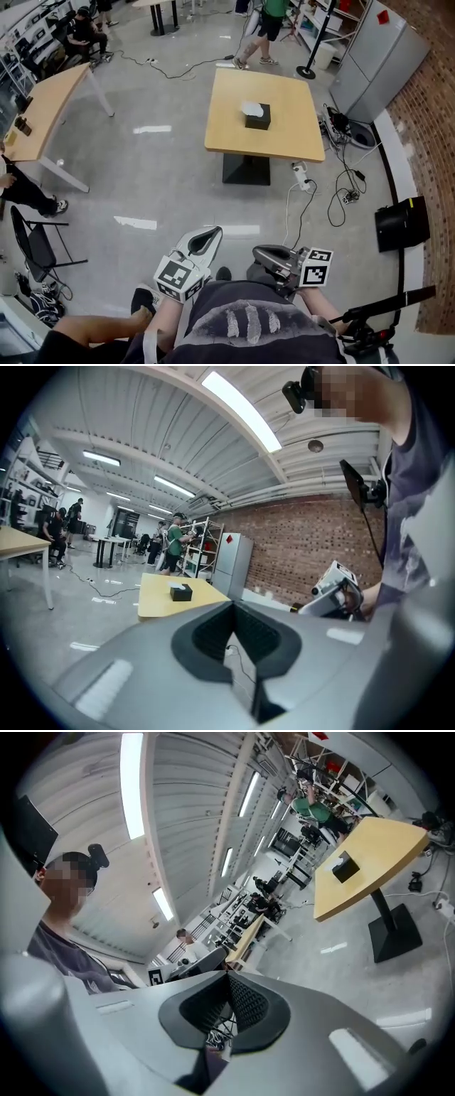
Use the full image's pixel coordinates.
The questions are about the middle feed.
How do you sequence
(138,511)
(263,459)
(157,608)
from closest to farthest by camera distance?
1. (157,608)
2. (263,459)
3. (138,511)

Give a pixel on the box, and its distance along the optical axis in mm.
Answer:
(180, 593), 571 mm

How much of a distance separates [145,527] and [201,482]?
4598mm

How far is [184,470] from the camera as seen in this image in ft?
7.651

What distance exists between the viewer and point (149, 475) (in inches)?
100.21

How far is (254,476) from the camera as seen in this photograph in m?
2.212

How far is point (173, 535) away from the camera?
6.672 ft

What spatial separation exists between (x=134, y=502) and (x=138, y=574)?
4.404m

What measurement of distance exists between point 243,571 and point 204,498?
2795 mm

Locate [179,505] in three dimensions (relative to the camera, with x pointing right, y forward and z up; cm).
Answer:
(-246.9, 472.2, 204.1)

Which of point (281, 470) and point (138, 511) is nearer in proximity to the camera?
point (281, 470)

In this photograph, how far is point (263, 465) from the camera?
181.4 cm

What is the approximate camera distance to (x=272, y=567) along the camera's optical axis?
2.098 m

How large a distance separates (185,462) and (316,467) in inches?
109.19

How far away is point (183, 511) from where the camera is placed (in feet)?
18.082

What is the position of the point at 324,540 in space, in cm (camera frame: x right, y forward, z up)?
(161.8, 147.7, 12.1)

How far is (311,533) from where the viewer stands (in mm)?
1674

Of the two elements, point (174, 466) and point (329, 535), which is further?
point (174, 466)
